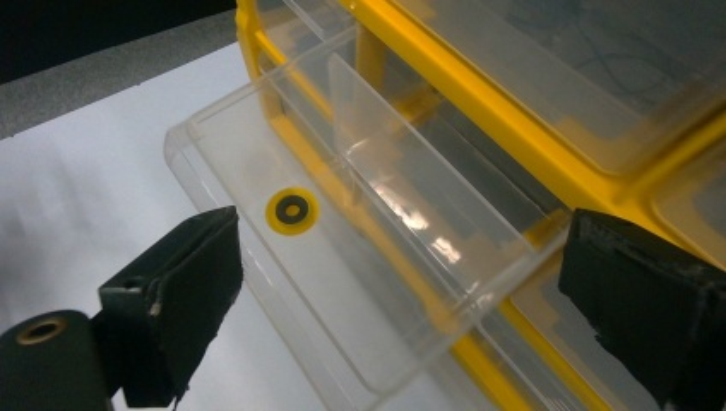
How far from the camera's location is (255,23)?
268mm

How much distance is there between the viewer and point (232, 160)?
0.454 feet

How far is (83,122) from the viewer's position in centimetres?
37.4

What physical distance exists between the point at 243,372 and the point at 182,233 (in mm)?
240

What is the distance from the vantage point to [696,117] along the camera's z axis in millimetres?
86

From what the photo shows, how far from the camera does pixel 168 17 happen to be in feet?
3.677

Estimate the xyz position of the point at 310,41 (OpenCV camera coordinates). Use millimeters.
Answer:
(-30, -97, 219)

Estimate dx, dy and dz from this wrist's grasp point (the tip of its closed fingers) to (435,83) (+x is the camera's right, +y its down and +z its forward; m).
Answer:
(0.019, -0.055, 0.027)

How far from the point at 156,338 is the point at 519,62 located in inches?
4.74

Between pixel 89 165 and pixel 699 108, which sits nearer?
pixel 699 108

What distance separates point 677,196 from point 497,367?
19.4cm

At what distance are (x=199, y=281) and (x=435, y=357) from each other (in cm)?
6.7

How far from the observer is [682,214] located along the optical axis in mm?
99

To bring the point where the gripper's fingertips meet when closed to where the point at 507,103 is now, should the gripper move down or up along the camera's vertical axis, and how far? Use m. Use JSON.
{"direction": "up", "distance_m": 0.043}

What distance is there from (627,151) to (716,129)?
0.020m

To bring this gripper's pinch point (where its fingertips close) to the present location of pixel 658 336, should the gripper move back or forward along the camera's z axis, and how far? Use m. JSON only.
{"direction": "back", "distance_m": 0.048}

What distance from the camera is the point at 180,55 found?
1147 mm

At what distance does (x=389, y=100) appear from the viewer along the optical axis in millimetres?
226

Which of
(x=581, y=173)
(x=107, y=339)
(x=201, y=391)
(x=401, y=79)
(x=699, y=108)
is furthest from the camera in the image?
(x=201, y=391)

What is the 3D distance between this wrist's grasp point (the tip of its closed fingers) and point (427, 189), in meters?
0.050

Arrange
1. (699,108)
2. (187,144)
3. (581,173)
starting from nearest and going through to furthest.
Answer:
(699,108)
(581,173)
(187,144)

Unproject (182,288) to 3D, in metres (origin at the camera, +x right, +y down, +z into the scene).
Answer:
(-0.032, 0.015, 0.066)

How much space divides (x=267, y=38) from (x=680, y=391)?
0.286m

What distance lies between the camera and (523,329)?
18.4 centimetres

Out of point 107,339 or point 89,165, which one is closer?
point 107,339

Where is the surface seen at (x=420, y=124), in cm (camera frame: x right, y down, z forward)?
(3.9, -5.5, 24.9)

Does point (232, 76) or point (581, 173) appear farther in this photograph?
point (232, 76)
